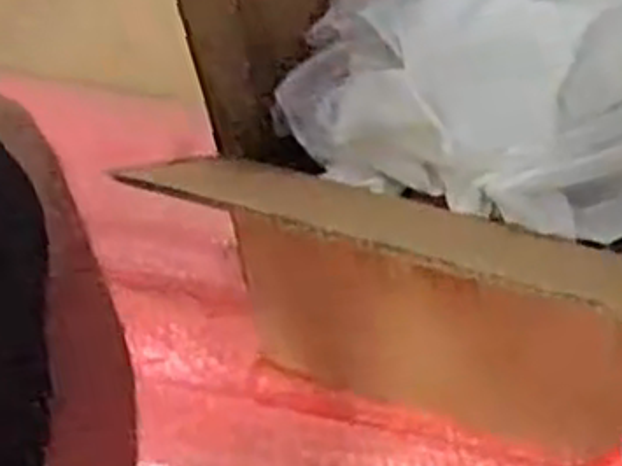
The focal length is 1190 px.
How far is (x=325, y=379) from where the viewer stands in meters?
0.983

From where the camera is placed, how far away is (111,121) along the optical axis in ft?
4.130

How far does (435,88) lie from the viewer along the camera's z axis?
2.604 feet

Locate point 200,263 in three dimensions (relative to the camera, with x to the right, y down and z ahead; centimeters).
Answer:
(-9.4, 2.7, 109.2)

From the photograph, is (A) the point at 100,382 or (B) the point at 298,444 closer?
(A) the point at 100,382

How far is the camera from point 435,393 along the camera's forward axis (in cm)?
98.0

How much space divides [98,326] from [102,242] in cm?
32.0

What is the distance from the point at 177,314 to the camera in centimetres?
105.7

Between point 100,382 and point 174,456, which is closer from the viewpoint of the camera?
point 100,382

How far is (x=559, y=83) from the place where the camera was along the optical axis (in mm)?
778

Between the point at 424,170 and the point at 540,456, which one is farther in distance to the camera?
the point at 540,456

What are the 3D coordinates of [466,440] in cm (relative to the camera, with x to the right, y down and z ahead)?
(13.1, 17.5, 100.1)

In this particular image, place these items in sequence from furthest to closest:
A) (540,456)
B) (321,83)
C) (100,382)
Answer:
(540,456) → (321,83) → (100,382)

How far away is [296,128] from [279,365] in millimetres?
224

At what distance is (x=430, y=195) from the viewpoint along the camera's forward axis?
818mm

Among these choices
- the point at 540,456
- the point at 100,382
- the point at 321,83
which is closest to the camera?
the point at 100,382

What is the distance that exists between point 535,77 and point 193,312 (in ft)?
1.337

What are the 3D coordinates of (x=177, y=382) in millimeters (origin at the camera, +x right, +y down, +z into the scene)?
(-106, 124, 1023)

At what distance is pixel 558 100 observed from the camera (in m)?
0.777

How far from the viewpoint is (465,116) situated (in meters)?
0.784

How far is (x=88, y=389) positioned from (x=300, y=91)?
26.0cm

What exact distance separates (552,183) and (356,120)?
13.8 centimetres

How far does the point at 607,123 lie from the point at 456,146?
0.343 ft
